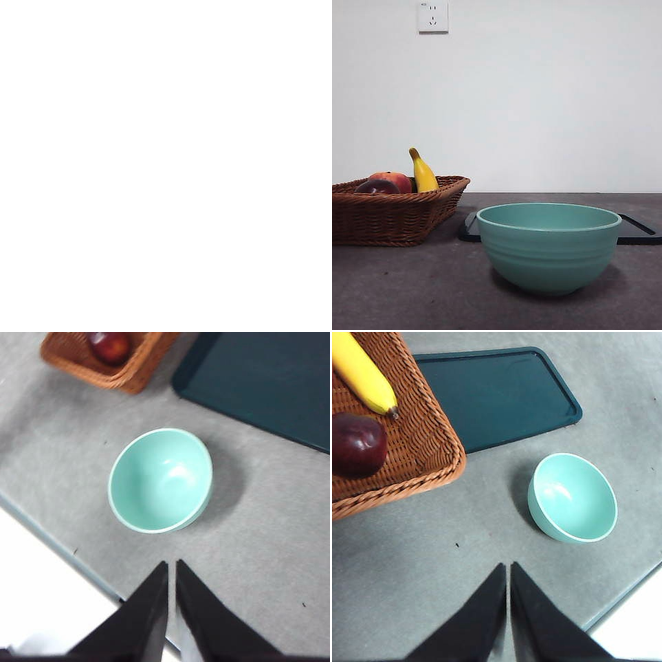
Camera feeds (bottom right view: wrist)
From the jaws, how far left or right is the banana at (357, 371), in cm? Left 16.5 centimeters
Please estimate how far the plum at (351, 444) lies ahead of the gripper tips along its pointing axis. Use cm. 17.2 centimeters
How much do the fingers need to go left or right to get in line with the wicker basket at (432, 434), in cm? Left 8.7 centimeters
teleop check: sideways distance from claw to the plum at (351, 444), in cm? Left 14.0 centimeters
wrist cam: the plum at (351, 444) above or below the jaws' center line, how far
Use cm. Up 1.6 centimeters
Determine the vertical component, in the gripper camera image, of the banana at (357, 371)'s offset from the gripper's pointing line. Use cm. Up 7.8 centimeters
